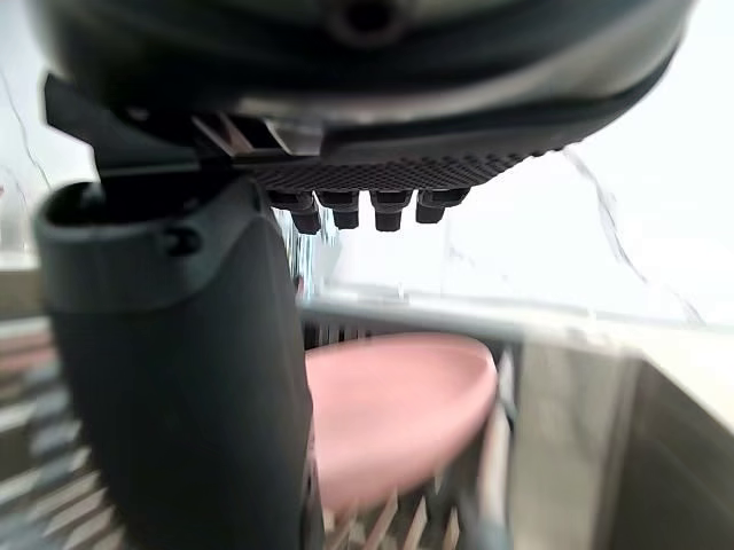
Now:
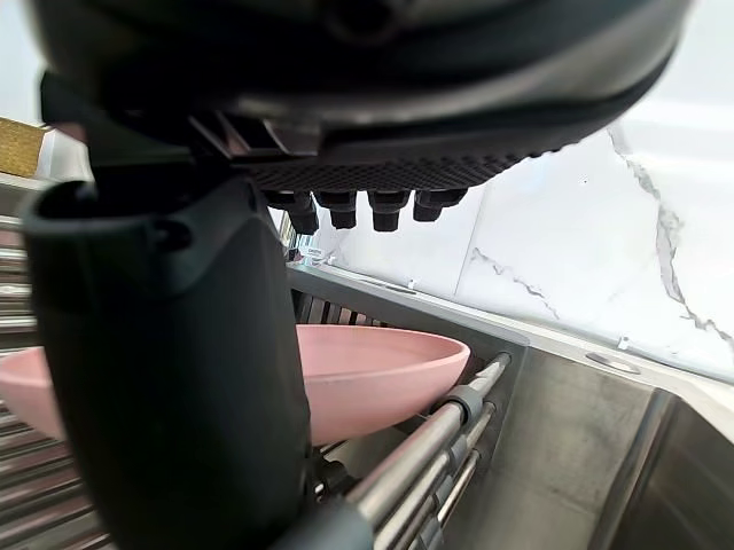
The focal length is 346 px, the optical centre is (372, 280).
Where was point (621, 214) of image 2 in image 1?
[568, 201]
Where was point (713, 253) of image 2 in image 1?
[648, 222]
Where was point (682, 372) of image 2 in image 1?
[641, 324]
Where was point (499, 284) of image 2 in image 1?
[474, 277]
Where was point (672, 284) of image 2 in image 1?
[619, 252]
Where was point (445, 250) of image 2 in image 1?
[426, 255]
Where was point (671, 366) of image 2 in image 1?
[631, 320]
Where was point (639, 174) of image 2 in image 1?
[577, 165]
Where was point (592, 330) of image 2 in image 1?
[563, 302]
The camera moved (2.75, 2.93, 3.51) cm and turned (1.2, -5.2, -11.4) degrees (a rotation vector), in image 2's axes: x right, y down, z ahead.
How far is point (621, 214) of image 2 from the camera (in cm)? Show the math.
In image 1: (568, 201)
Lens distortion: small
Without the rotation = (568, 201) rotated by (-1.2, 5.2, 11.4) degrees = (623, 250)
Shift in y = 250 − 214 = 36 px
Pixels from centre = 250 − 280 = -30 px
Depth = (focal length × move down − pixels from centre × move ahead) / shift = (346 × 2.93 − (-30) × 3.51) / 36 = (1013.78 − (-105.3)) / 36 = 1119.08 / 36 = 31.1 cm
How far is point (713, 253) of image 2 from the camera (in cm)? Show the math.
In image 1: (648, 222)
Lens distortion: small
Without the rotation = (648, 222) rotated by (-1.2, 5.2, 11.4) degrees = (709, 288)
Shift in y = 288 − 253 = 35 px
Pixels from centre = 288 − 280 = 8 px
Depth = (focal length × move down − pixels from centre × move ahead) / shift = (346 × 2.93 − 8 × 3.51) / 35 = (1013.78 − 28.08) / 35 = 985.7 / 35 = 28.2 cm
